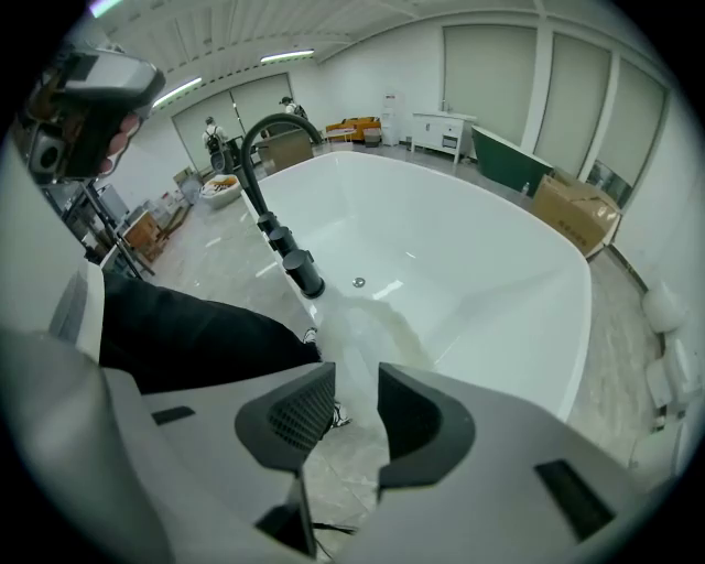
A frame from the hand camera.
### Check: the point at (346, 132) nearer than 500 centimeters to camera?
yes

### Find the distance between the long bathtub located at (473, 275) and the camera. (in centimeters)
66.1 centimeters from the camera.

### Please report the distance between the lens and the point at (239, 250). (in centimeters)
Somewhere near 133.1 centimeters.

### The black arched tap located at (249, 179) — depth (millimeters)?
That's 341 millimeters.

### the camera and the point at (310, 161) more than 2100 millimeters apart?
no

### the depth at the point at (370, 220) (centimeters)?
It's roughly 105.6 centimeters from the lens.

